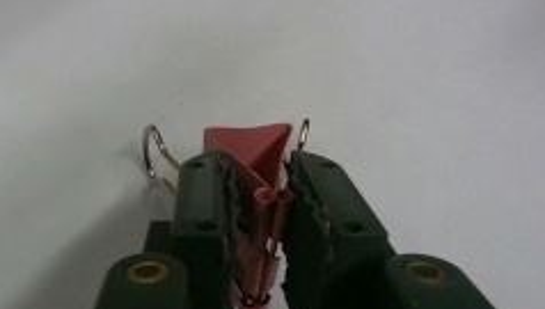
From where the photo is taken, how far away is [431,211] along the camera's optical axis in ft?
0.531

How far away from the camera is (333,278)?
7.8 centimetres

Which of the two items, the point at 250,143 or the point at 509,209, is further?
the point at 509,209

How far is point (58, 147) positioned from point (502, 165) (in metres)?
0.143

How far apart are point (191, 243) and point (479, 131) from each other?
0.438 feet

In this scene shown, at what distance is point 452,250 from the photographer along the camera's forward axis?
0.519 feet

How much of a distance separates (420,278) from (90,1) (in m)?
0.137

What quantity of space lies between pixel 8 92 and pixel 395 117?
0.123m

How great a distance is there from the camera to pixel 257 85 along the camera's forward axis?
6.45 inches

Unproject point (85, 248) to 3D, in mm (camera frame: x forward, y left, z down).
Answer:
(130, 51, 26)

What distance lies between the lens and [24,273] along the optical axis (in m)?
0.123

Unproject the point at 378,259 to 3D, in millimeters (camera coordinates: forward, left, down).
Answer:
(79, -16, 16)

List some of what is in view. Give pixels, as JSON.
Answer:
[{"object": "binder clip", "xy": [253, 163]}]

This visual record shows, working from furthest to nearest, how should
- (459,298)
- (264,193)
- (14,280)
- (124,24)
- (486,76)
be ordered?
1. (486,76)
2. (124,24)
3. (14,280)
4. (264,193)
5. (459,298)

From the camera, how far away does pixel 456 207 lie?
165 millimetres

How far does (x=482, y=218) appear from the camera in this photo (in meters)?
0.166

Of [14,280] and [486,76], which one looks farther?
[486,76]

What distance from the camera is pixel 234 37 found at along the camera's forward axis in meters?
0.169
